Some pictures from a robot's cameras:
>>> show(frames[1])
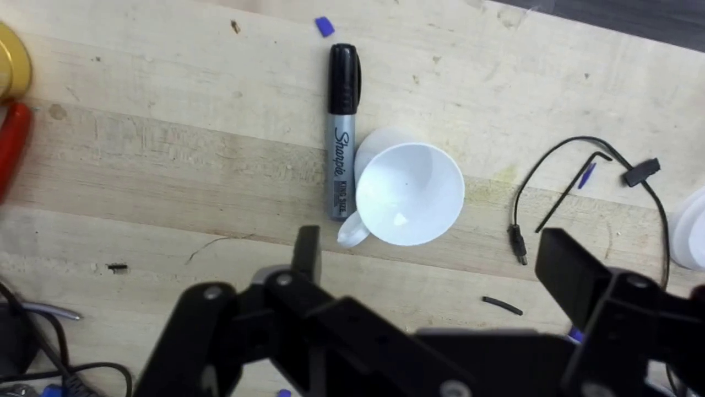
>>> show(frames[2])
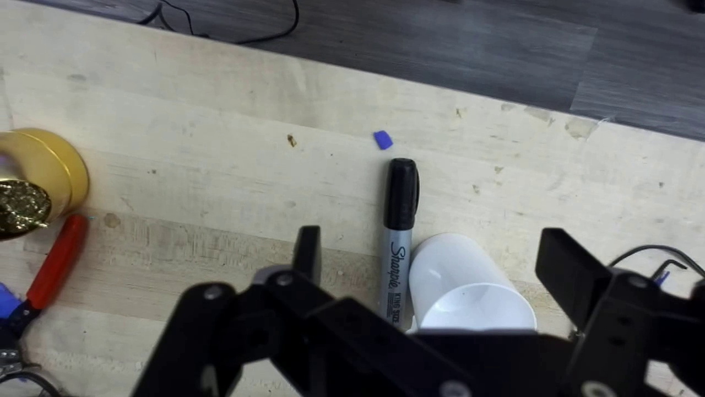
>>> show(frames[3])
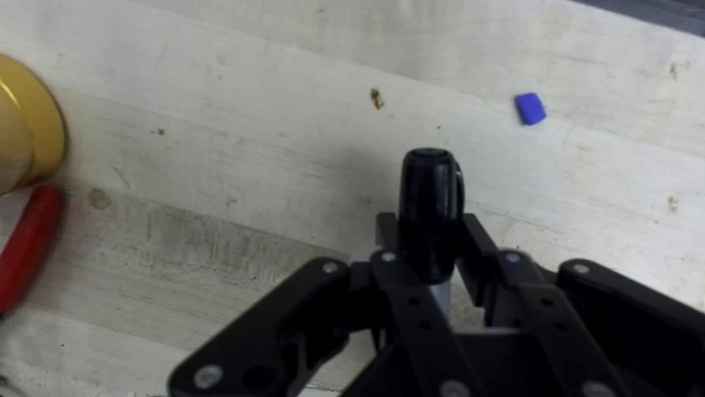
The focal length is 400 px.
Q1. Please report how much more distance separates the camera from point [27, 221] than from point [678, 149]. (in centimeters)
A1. around 2.8 centimeters

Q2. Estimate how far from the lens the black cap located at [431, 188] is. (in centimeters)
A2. around 14.6 centimeters

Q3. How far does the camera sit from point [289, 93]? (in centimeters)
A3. around 18.1 centimeters

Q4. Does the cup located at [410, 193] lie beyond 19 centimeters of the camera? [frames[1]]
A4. yes

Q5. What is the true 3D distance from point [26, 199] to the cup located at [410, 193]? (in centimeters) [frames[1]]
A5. around 31.8 centimeters

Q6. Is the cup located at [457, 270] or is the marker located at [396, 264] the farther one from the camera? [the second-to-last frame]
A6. the marker

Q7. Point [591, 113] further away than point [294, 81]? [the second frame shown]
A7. yes

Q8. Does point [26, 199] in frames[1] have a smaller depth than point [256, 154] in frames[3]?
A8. no

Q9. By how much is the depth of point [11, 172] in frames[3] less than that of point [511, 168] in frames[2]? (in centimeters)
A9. 12.7 centimeters

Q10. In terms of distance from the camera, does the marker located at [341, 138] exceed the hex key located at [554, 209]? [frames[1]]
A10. no

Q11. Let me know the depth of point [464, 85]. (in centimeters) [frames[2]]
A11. around 115.4 centimeters

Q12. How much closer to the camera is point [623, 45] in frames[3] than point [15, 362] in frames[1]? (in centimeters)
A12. 20.3 centimeters

